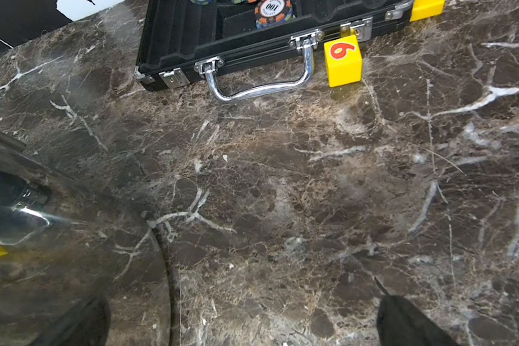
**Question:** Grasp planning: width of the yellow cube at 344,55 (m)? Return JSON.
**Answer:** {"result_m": 0.029}

